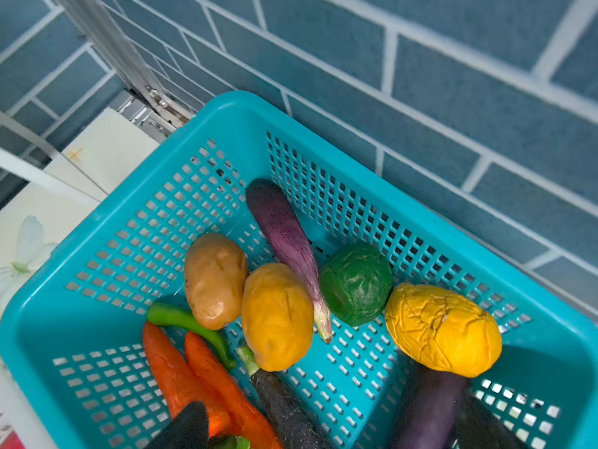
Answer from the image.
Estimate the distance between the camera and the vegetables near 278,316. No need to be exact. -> 24 centimeters
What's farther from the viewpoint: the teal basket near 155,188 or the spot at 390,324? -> The teal basket near 155,188
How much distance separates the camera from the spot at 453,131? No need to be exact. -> 15 centimeters
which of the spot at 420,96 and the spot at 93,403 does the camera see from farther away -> The spot at 93,403
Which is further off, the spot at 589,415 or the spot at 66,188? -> The spot at 66,188
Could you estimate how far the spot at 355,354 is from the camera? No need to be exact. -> 27 centimeters
